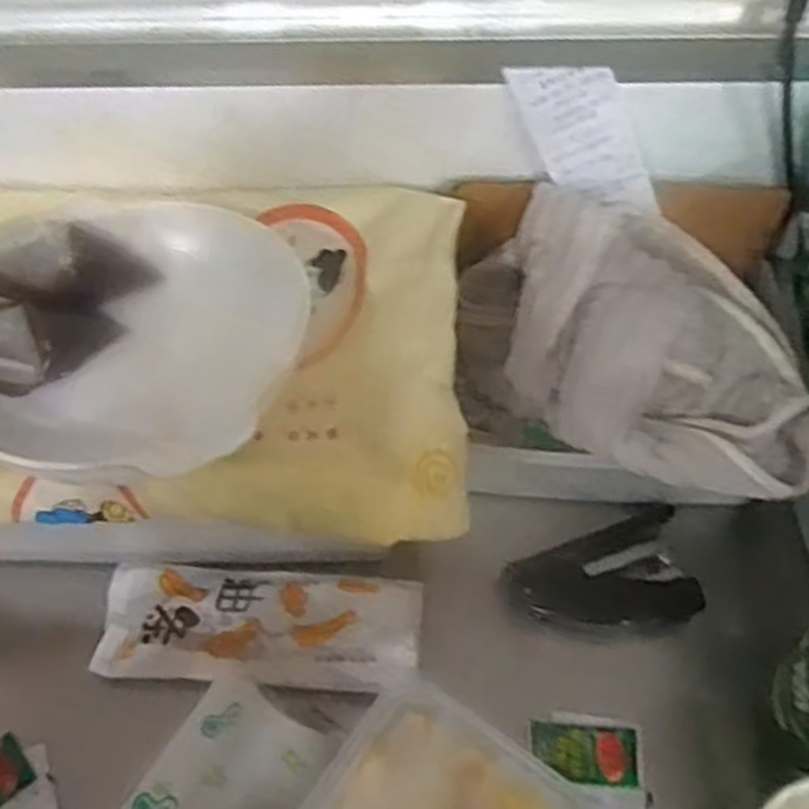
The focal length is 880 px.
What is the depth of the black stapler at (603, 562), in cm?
60.4
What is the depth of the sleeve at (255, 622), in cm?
58.1
